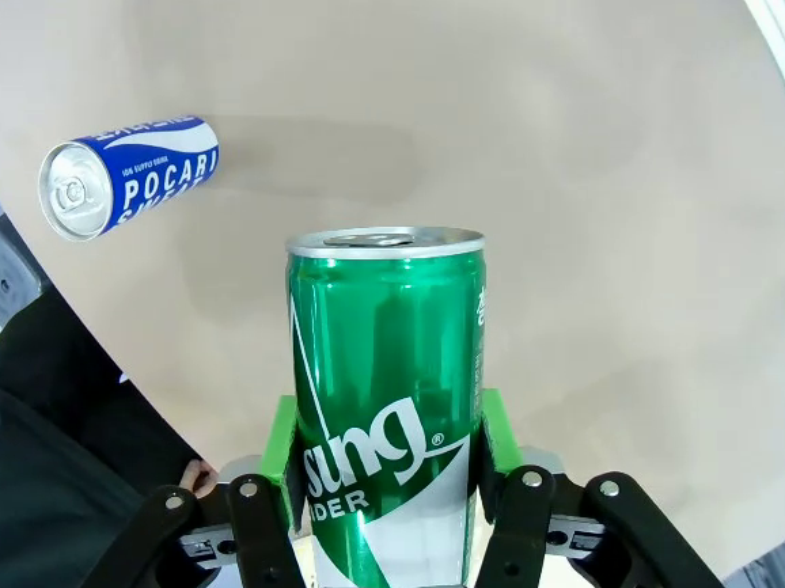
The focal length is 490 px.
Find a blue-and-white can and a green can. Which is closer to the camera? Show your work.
Blue-and-white can: pixel (110, 175), depth ≈ 20.4 cm
Green can: pixel (387, 300), depth ≈ 10.6 cm
Comparison: 10.6 < 20.4
Closer to the camera: green can
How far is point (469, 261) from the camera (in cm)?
11.3
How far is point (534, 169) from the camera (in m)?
0.31
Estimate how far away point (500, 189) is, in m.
0.32
